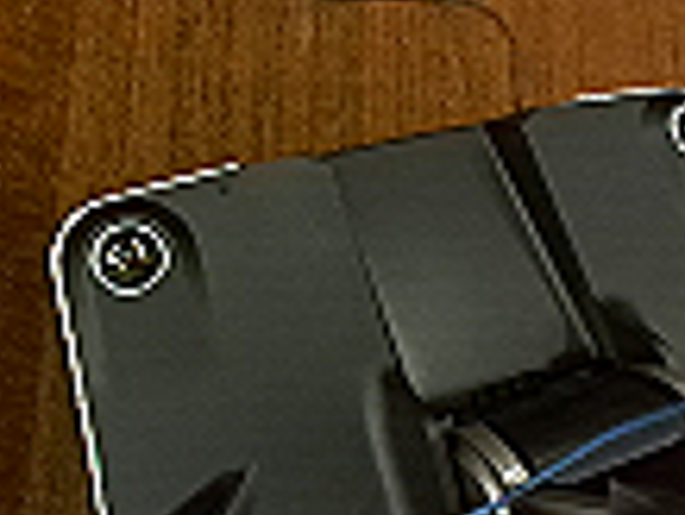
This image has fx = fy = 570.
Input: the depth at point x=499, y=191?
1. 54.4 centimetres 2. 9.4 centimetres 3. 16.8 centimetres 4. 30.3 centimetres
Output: 1. 54.4 centimetres
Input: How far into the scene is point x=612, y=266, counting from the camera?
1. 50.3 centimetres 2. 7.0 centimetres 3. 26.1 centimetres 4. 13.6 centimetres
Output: 1. 50.3 centimetres
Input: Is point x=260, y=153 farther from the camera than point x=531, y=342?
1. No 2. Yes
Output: 2. Yes
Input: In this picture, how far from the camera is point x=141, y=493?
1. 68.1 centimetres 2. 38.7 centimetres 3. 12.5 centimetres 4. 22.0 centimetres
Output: 2. 38.7 centimetres
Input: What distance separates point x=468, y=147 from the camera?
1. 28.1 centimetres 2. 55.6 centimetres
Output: 2. 55.6 centimetres
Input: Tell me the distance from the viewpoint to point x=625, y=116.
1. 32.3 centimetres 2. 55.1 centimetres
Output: 2. 55.1 centimetres
